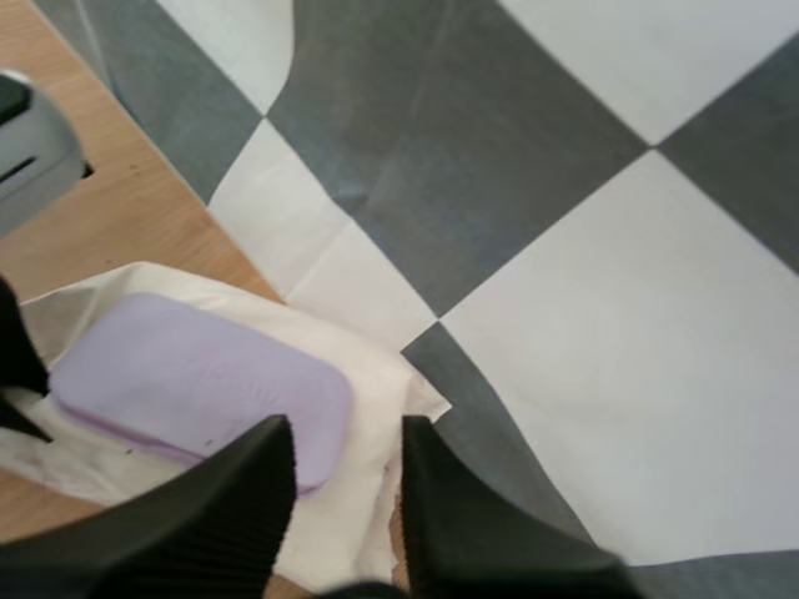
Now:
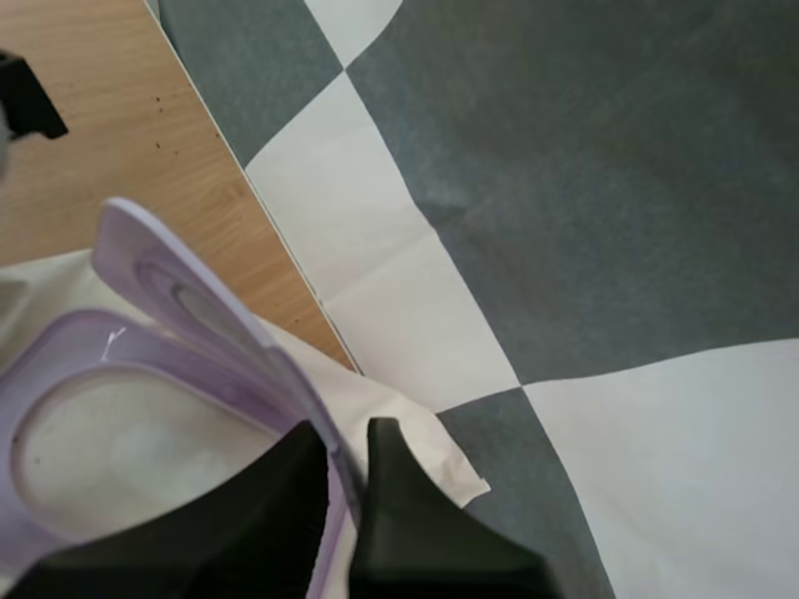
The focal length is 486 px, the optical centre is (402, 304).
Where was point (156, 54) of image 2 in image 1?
[127, 134]
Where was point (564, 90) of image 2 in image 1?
[394, 97]
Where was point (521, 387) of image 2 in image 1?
[438, 321]
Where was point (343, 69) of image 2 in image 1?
[264, 116]
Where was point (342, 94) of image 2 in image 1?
[266, 134]
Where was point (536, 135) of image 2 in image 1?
[389, 131]
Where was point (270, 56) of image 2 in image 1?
[210, 118]
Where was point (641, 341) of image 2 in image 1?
[489, 254]
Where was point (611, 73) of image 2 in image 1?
[413, 80]
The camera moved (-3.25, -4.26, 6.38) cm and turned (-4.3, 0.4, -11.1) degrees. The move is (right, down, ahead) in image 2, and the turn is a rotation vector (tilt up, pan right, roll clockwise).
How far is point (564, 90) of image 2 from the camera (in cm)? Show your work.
Match in image 1: (394, 97)
Lens distortion: small
Without the rotation = (394, 97) rotated by (4.3, -0.4, 11.1) degrees = (435, 55)
Disparity in x = 435 − 564 = -129 px
Pixels from centre = 435 − 402 = 33 px
Depth = (focal length × move right − pixels from centre × move ahead) ÷ disparity = (486 × (-3.25) − 33 × 6.38) ÷ (-129) = (-1579.5 − 210.54) ÷ (-129) = -1790.04 ÷ (-129) = 13.9 cm
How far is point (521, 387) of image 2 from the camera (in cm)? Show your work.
Match in image 1: (438, 321)
Lens distortion: small
Without the rotation = (438, 321) rotated by (4.3, -0.4, 11.1) degrees = (434, 291)
Disparity in y = 291 − 387 = -96 px
Pixels from centre = 291 − 304 = -13 px
Depth = (focal length × move down − pixels from centre × move ahead) ÷ disparity = (486 × (-4.26) − (-13) × 6.38) ÷ (-96) = (-2070.36 − (-82.94)) ÷ (-96) = -1987.42 ÷ (-96) = 20.7 cm
